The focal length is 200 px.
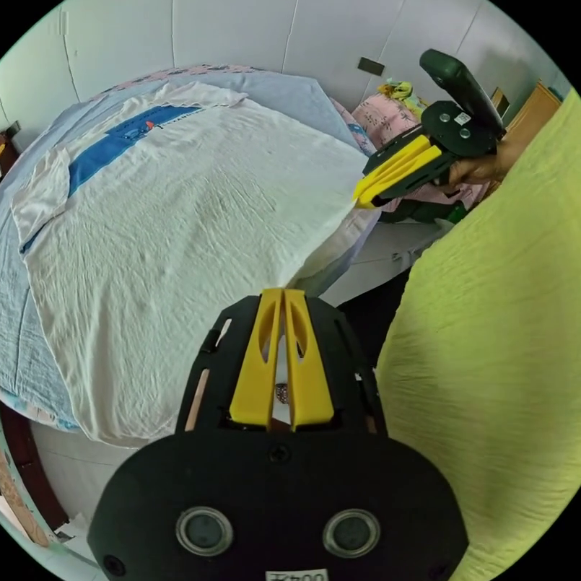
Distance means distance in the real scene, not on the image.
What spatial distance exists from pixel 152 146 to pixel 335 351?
1.338 ft

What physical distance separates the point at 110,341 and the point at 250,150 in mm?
327

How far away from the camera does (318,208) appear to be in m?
0.258

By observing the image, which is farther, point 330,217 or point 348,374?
point 330,217

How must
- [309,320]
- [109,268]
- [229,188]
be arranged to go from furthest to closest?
[229,188]
[109,268]
[309,320]

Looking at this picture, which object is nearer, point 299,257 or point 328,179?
point 299,257

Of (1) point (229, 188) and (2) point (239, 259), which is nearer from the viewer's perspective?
(2) point (239, 259)

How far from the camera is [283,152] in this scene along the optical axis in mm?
291

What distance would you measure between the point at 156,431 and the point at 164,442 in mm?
157

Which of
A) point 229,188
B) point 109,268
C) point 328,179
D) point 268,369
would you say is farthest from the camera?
point 328,179

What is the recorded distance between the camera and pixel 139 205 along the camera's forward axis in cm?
20.9

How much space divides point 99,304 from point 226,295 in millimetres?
147

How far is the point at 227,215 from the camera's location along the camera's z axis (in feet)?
0.747

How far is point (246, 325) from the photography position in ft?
0.299

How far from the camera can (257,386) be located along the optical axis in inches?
2.63

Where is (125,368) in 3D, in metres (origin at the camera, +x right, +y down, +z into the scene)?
(-0.157, 0.074, 0.146)

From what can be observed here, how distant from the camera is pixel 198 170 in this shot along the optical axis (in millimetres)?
245

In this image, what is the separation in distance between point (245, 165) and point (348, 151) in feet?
0.664

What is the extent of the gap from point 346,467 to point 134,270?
24.3 centimetres

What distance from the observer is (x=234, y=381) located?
0.068 metres

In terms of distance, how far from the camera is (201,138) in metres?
0.273

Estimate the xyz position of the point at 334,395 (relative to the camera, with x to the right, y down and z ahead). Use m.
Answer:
(0.016, 0.037, 0.066)

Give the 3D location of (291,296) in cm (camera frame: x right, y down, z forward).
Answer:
(0.0, 0.3, 11.5)
